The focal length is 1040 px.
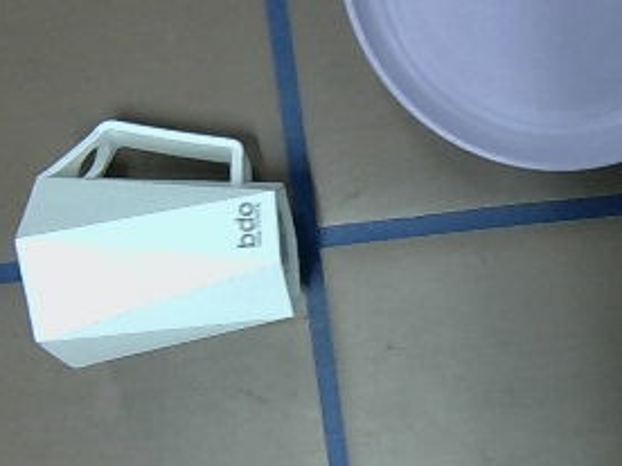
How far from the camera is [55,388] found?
0.537 metres

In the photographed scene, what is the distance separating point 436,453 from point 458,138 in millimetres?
156

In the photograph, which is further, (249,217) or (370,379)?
(370,379)

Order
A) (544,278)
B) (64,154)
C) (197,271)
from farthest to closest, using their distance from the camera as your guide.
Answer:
(64,154) → (544,278) → (197,271)

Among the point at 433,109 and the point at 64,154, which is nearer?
the point at 433,109

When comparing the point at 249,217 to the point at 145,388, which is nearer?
the point at 249,217

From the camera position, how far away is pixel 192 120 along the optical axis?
20.30 inches

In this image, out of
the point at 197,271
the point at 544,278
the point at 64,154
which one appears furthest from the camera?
the point at 64,154

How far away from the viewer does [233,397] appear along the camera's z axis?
523 millimetres

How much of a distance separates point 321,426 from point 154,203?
14.0 centimetres

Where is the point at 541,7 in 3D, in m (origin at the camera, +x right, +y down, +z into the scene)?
(0.106, -0.104, 0.479)

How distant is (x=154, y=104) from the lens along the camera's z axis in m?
0.518

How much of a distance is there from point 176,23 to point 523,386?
239 millimetres

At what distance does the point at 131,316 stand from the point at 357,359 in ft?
0.376

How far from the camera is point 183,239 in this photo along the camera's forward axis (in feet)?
1.488

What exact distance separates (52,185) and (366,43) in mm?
150

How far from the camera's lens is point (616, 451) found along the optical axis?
1.613 feet

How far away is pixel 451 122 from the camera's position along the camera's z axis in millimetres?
483

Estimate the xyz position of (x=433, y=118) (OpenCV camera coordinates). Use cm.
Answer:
(5.6, -5.3, 47.7)

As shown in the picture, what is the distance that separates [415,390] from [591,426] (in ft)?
0.288

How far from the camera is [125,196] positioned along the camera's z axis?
0.467 metres

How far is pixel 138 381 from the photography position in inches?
20.86

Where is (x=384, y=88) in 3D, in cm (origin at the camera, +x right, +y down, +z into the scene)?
(3.5, -6.8, 49.9)
